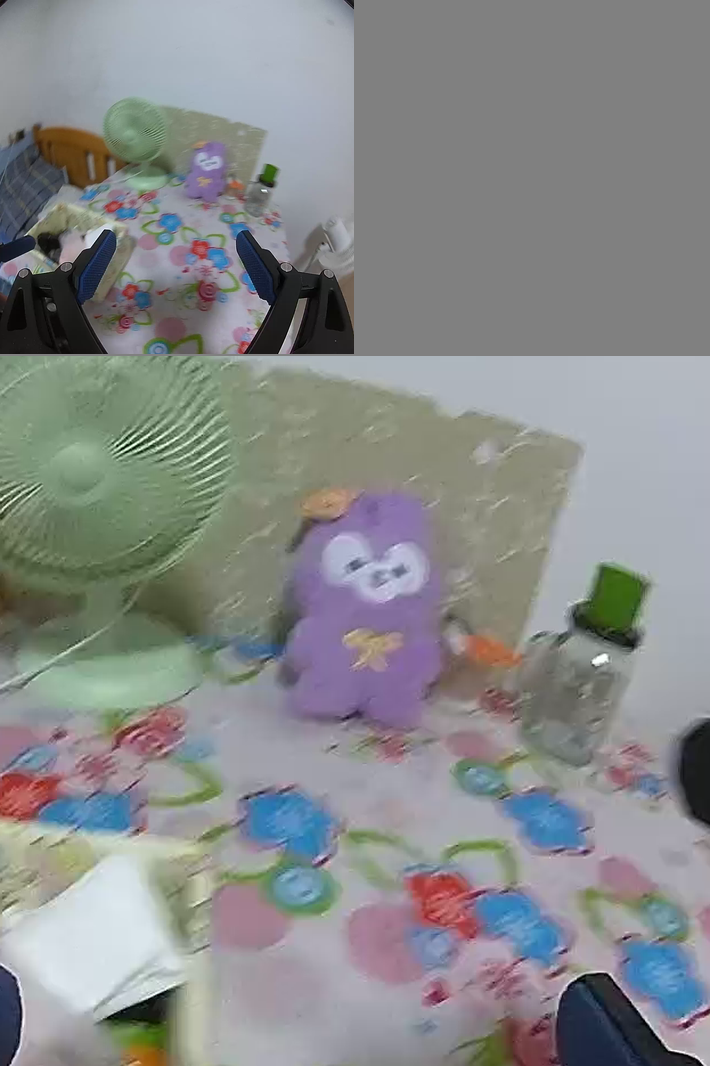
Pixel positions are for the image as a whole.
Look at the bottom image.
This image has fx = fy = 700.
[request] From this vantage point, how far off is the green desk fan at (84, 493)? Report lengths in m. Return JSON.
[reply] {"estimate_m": 0.435}
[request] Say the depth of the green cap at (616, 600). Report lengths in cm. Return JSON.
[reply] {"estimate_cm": 60.6}
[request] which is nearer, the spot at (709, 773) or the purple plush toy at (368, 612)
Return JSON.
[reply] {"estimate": "spot at (709, 773)"}
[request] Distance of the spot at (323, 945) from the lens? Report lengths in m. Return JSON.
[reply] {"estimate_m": 0.403}
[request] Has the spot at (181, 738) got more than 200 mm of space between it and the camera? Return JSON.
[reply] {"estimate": true}
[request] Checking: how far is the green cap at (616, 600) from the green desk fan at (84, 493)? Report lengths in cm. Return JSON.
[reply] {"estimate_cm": 45.6}
